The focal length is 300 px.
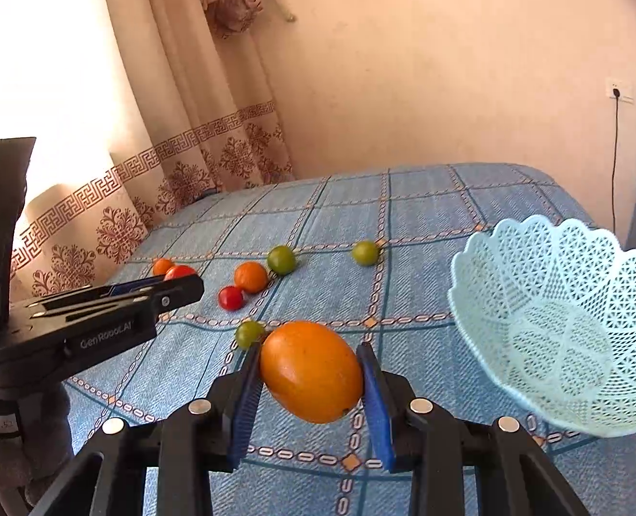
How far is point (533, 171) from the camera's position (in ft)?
1.41

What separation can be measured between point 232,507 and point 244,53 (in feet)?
4.28

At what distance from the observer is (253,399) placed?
91mm

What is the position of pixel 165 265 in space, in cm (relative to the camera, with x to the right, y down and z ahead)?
(-22.3, 0.9, 39.3)

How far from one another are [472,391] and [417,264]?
16.2 centimetres

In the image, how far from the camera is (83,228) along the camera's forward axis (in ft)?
1.61

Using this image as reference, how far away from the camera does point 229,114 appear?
82.0cm

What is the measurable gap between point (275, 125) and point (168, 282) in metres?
1.14

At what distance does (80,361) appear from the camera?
0.263 feet

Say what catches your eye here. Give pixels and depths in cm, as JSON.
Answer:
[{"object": "orange", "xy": [311, 371], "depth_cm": 9.7}]

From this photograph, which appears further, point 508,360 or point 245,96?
point 245,96

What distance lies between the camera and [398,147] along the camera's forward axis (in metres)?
1.12

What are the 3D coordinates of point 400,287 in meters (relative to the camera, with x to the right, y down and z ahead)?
(0.084, 0.029, 0.295)

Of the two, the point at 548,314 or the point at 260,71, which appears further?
the point at 260,71

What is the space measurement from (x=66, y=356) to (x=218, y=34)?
116.4 centimetres

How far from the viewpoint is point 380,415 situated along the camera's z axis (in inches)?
2.97

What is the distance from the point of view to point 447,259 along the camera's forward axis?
30.7cm

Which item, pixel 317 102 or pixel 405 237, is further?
pixel 317 102
